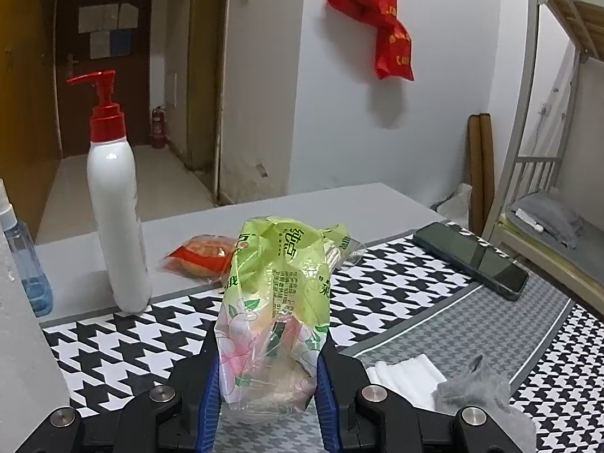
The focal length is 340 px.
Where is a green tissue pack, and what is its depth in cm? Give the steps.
Pixel: (279, 294)
Endpoints: (220, 307), (327, 332)
Size in the image = sqrt((327 - 220)^2 + (332 - 307)^2) = 110 px
Physical size ≈ 3.6 cm
Distance = focal length * physical size / size in the image = 340 * 3.6 / 110 = 11.1 cm
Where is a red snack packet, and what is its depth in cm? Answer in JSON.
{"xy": [199, 254], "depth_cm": 33.0}
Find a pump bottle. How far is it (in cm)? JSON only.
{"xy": [115, 213], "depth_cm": 23.1}
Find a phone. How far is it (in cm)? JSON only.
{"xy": [472, 256], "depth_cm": 37.4}
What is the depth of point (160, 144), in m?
3.401
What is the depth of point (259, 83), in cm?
147.4
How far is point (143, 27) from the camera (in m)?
2.850
